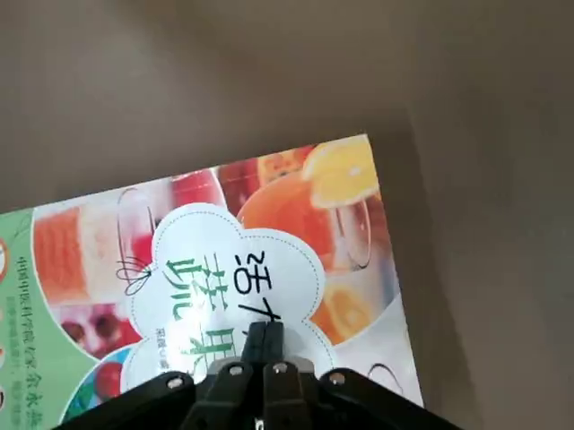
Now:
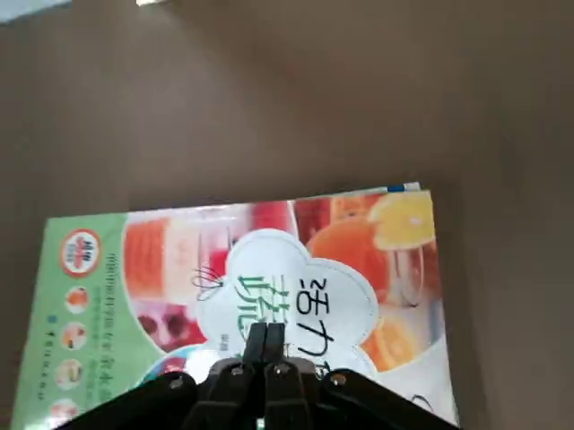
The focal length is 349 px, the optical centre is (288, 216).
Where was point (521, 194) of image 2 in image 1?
[480, 159]
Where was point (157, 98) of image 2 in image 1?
[76, 74]
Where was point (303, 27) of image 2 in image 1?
out of view
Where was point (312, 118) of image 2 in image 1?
[248, 87]
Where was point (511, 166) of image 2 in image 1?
[469, 127]
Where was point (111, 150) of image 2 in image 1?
[29, 137]
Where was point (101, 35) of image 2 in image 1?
[4, 1]
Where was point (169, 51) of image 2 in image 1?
[86, 18]
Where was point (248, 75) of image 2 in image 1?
[176, 42]
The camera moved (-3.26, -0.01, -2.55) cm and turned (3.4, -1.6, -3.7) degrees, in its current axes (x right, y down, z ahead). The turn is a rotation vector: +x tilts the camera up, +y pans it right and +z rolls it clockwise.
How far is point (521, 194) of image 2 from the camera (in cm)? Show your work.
In image 1: (480, 159)
Lens distortion: small
With the camera's turn undone = (480, 159) rotated by (-3.4, 1.6, 3.7) degrees = (494, 192)
Shift in x = 494 - 521 = -27 px
Pixels from centre = 494 - 288 = 206 px
Depth = (focal length * move right - pixels from centre * move ahead) / shift = (349 * (-3.26) - 206 * (-2.55)) / (-27) = (-1137.74 - (-525.3)) / (-27) = -612.44 / (-27) = 22.7 cm
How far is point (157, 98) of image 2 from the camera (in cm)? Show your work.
In image 1: (76, 74)
Lens distortion: small
With the camera's turn undone = (76, 74) rotated by (-3.4, 1.6, 3.7) degrees = (102, 87)
Shift in x = 102 - 157 = -55 px
Pixels from centre = 102 - 288 = -186 px
Depth = (focal length * move right - pixels from centre * move ahead) / shift = (349 * (-3.26) - (-186) * (-2.55)) / (-55) = (-1137.74 - 474.3) / (-55) = -1612.04 / (-55) = 29.3 cm
